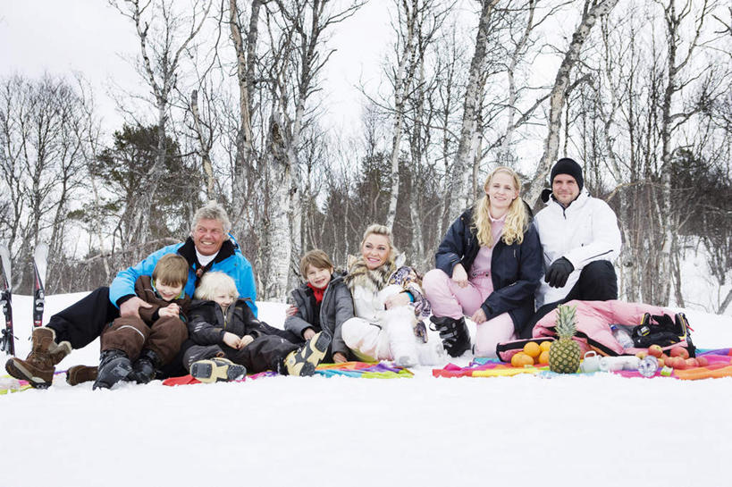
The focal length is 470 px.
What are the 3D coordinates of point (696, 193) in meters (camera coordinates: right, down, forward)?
(11.19, -1.69, 15.97)

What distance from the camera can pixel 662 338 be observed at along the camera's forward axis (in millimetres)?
2959

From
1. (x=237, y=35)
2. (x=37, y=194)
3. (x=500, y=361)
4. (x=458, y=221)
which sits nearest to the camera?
(x=500, y=361)

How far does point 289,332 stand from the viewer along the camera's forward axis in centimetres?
332

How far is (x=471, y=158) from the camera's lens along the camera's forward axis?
23.0ft

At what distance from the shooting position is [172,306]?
2.93 metres

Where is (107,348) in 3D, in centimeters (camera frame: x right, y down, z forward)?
(-141, 57, 257)

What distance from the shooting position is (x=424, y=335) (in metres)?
3.34

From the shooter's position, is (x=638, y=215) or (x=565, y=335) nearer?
(x=565, y=335)

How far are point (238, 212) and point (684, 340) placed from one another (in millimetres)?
7075

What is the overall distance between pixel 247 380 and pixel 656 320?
2.59 m

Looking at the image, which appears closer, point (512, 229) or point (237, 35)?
point (512, 229)

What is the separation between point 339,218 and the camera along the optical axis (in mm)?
20375

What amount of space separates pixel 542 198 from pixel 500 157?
8.63m

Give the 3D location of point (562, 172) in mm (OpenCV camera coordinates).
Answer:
(1495, -537, 3586)

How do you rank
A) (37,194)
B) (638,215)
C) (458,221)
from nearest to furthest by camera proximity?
1. (458,221)
2. (638,215)
3. (37,194)

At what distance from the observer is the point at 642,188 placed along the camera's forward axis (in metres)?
9.79

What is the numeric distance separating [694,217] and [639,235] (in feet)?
44.3

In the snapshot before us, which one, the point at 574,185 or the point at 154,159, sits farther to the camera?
the point at 154,159

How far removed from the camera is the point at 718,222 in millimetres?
19312

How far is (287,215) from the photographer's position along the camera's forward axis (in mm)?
6758

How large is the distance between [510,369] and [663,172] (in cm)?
839

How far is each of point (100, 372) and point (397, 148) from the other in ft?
28.4
